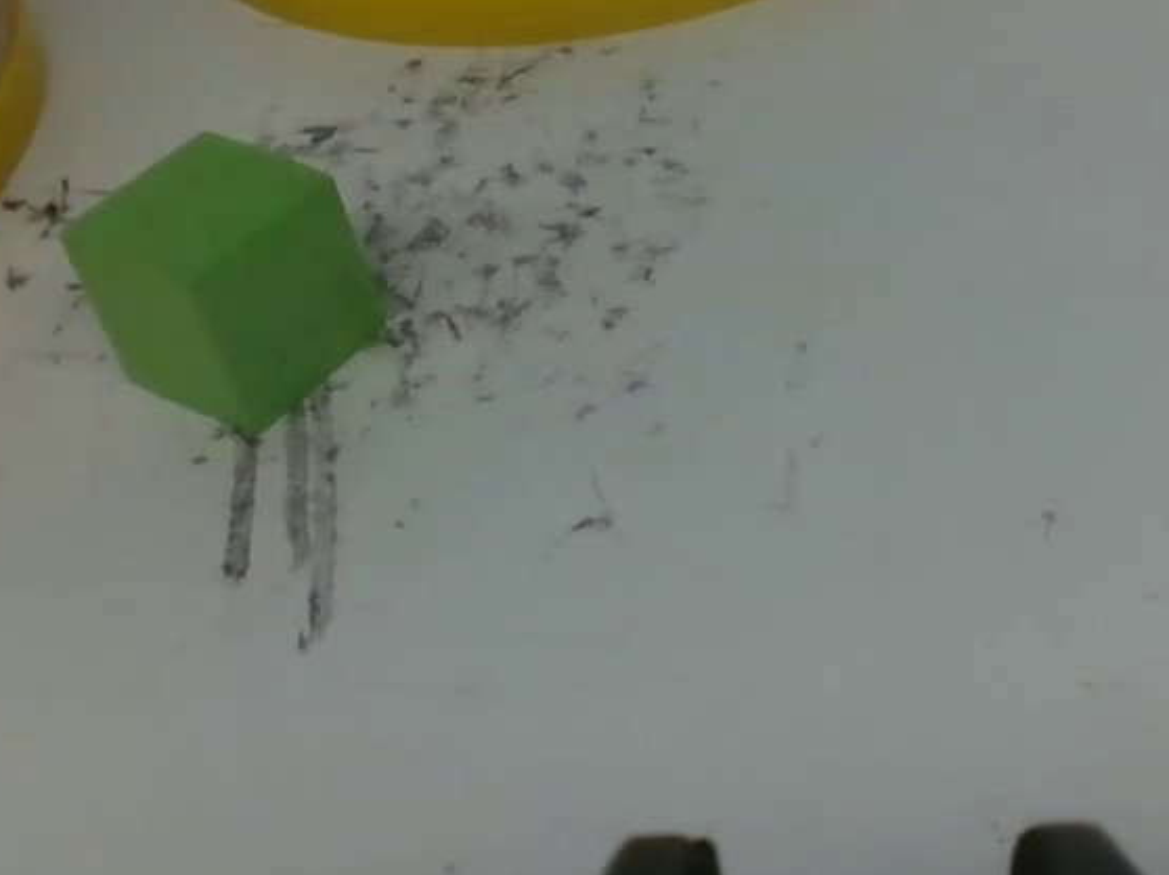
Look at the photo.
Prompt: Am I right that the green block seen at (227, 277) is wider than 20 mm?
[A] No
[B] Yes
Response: B

